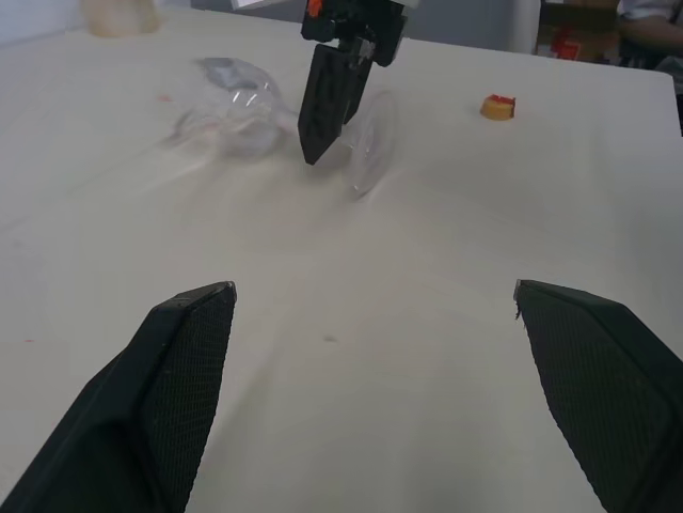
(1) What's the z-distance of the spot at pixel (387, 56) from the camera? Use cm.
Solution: Close to 26.9cm.
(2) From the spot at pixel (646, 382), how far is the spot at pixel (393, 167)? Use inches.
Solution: Somewhere around 10.0in.
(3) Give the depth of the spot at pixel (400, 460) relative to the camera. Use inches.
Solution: Maybe 5.6in.
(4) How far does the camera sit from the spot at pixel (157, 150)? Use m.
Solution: Maybe 0.319m.
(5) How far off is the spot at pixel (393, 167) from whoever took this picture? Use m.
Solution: About 0.301m from the camera.
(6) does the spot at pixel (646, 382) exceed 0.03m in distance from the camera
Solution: Yes
